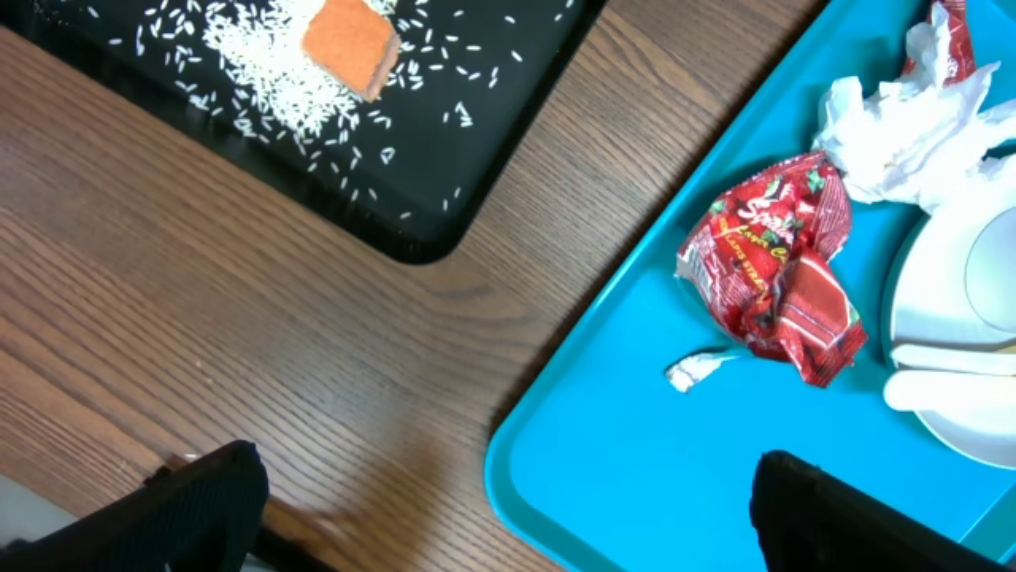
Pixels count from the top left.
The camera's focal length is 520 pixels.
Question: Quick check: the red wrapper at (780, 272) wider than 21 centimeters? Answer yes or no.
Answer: No

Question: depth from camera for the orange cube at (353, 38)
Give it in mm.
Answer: 251 millimeters.

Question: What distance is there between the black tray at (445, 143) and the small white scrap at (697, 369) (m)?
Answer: 0.194 meters

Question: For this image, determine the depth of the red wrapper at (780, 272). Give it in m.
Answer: The depth is 0.275 meters.

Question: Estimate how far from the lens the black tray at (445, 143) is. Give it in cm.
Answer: I'd estimate 28.2 centimeters.

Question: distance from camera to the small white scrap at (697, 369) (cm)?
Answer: Looks like 30.2 centimeters.

